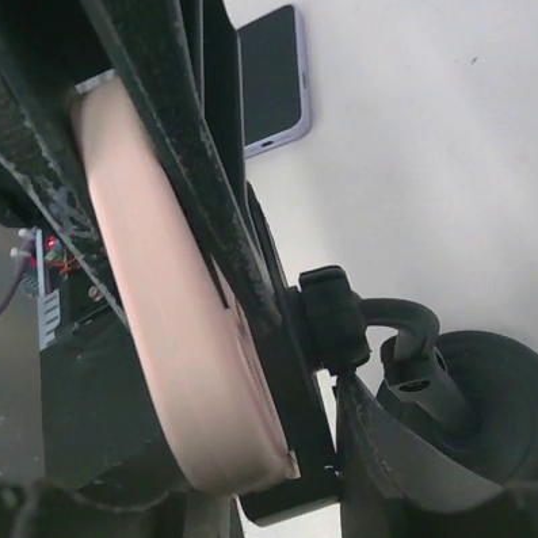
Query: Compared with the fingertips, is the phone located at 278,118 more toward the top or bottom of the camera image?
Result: top
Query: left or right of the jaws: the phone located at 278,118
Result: left
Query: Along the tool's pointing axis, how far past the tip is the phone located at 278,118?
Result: approx. 0.326 m
